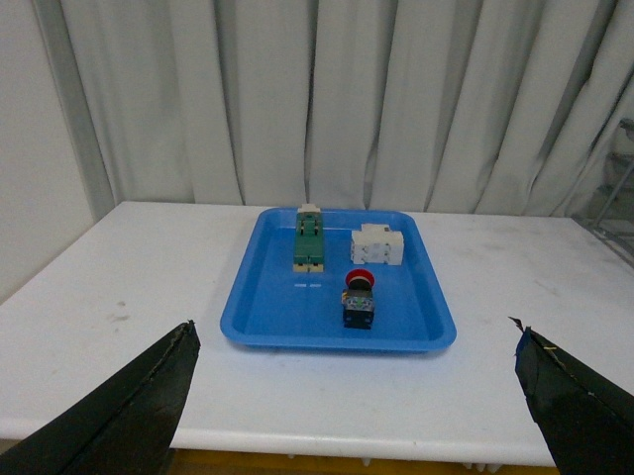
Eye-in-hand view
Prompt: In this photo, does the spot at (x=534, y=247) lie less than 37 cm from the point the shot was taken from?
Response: No

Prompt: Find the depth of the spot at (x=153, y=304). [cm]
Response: 50.8 cm

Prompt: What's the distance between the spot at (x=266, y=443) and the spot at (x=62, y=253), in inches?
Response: 18.2 in

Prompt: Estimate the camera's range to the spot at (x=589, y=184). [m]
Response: 0.695 m

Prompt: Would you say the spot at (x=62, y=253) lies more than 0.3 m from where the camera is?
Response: Yes

